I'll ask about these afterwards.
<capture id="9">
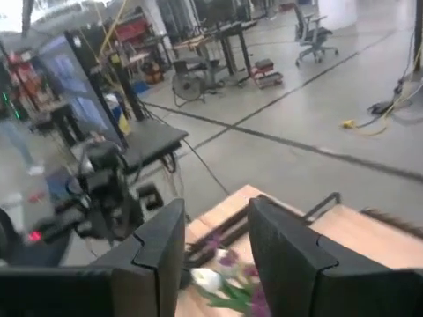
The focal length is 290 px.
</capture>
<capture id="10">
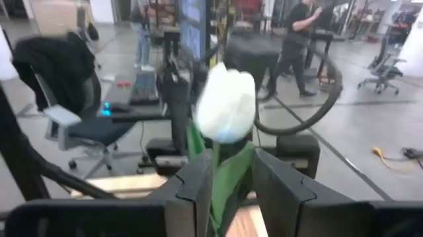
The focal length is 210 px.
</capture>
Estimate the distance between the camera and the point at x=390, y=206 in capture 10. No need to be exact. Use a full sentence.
Looking through the camera, the point at x=390, y=206 in capture 10 is about 4 centimetres away.
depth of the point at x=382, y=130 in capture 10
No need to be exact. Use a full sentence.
The estimated depth of the point at x=382, y=130 in capture 10 from the camera is 281 centimetres.
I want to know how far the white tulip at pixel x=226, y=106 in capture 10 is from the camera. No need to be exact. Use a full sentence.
The photo places the white tulip at pixel x=226, y=106 in capture 10 at a depth of 13 centimetres.
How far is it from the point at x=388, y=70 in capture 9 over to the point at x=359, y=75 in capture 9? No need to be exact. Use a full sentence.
The segment joining the point at x=388, y=70 in capture 9 and the point at x=359, y=75 in capture 9 has a length of 32 centimetres.
